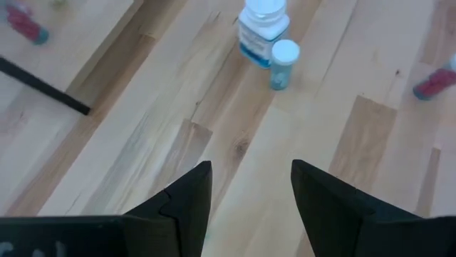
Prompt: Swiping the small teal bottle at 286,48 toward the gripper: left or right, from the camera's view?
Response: Left

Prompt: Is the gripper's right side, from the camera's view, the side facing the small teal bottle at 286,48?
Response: Yes

